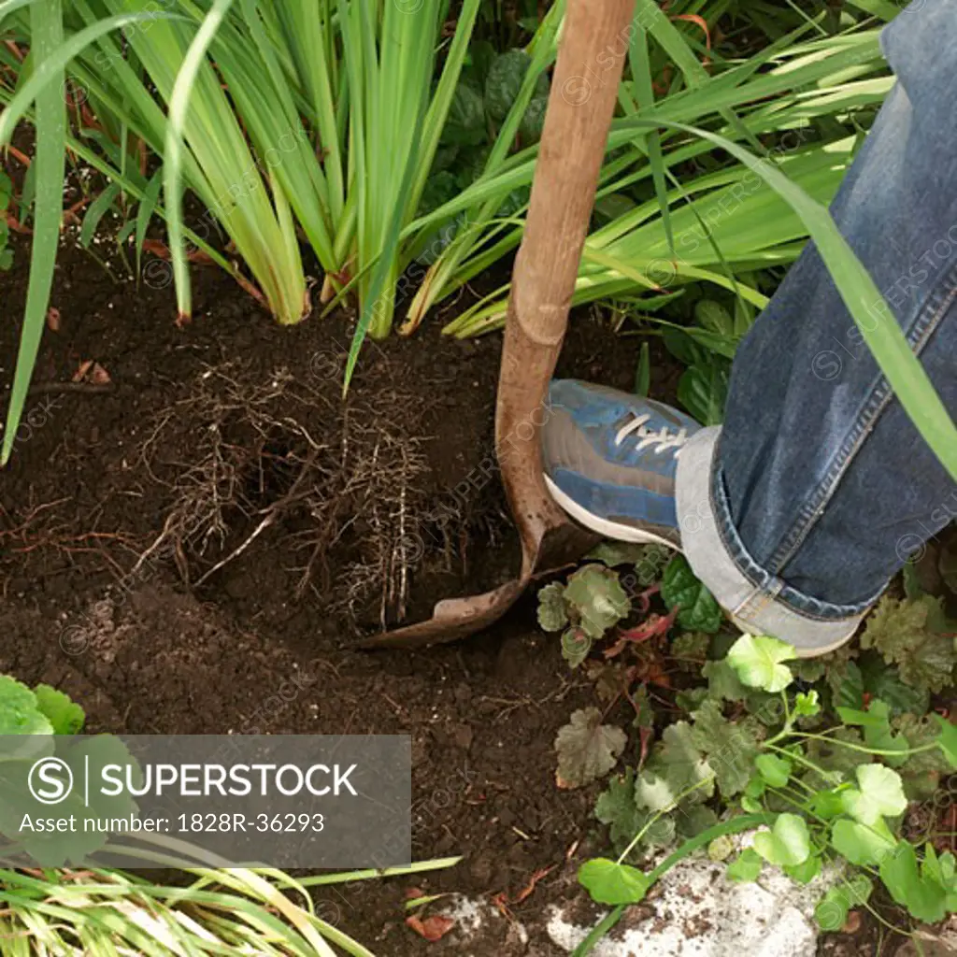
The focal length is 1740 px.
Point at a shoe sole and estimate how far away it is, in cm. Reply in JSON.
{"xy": [605, 522], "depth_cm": 143.5}
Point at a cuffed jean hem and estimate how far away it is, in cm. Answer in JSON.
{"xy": [741, 567], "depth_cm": 131.5}
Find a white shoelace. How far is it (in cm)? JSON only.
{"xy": [651, 435], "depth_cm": 143.7}
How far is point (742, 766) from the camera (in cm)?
136.4
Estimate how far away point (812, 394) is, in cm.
120.1
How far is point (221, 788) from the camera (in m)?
1.329
